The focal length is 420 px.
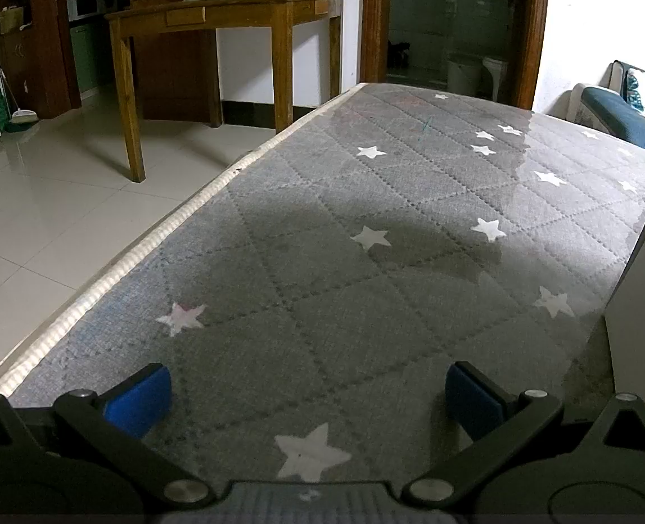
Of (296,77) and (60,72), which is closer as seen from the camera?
(296,77)

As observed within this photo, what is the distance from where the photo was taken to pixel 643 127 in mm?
1031

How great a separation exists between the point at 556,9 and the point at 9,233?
2.642 meters

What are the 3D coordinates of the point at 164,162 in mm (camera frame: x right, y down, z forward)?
(-785, -499, 1962)

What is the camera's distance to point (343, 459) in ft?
0.428

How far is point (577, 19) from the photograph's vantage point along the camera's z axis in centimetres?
143.7

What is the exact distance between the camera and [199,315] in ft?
0.603

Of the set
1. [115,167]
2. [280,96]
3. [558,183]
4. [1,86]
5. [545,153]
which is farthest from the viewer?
[1,86]

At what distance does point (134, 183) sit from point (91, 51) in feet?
7.556

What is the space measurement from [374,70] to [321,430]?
6.885 ft

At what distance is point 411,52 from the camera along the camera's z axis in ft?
10.792

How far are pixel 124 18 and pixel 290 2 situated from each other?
689 mm

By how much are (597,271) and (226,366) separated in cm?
21.5

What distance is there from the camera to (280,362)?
164 mm

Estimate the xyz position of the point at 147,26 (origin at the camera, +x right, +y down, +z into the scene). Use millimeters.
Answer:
(-653, -899, 1314)

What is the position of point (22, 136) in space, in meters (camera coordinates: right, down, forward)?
(-2.245, -0.962, 2.479)

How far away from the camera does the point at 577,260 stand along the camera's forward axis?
8.87 inches

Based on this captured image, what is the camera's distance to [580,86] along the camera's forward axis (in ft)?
5.017

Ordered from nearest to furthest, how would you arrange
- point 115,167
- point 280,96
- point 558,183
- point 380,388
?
1. point 380,388
2. point 558,183
3. point 280,96
4. point 115,167

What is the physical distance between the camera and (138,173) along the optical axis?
177.5 cm

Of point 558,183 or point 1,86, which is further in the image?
point 1,86

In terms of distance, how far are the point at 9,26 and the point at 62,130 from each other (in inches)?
46.75

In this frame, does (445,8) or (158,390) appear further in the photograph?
(445,8)
